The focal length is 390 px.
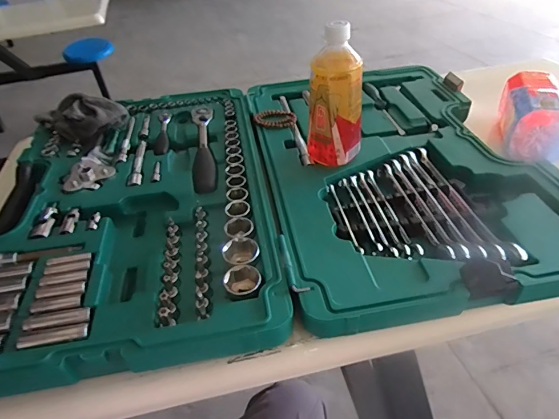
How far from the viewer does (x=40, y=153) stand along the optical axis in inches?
24.88

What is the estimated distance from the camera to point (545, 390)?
107.9 centimetres

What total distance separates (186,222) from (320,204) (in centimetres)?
17.6

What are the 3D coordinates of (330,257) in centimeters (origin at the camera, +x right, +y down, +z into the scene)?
(5.6, 5.3, 43.3)

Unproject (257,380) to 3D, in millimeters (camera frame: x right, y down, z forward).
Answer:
(-22, 174, 399)

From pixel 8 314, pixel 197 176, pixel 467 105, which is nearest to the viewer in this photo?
pixel 8 314

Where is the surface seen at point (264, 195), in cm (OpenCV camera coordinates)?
(-2.0, -1.9, 51.3)

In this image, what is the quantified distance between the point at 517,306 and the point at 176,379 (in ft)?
1.187

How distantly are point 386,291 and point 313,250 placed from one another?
0.301 ft

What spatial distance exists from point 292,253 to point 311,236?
0.039 m

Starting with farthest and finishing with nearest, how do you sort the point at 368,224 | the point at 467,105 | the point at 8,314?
1. the point at 467,105
2. the point at 368,224
3. the point at 8,314

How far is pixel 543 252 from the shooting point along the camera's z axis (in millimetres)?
420

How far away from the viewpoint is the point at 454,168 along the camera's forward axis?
54.3cm

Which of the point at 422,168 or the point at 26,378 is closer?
the point at 26,378

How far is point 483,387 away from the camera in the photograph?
111.4cm

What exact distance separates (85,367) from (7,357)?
2.79 inches

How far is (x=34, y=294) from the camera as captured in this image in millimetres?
413

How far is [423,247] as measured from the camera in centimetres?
44.4

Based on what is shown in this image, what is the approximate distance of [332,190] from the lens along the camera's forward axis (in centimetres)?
53.6

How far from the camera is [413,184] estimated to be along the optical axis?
0.536m

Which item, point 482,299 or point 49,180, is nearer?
point 482,299

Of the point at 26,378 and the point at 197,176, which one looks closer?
the point at 26,378

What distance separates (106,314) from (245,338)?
148mm
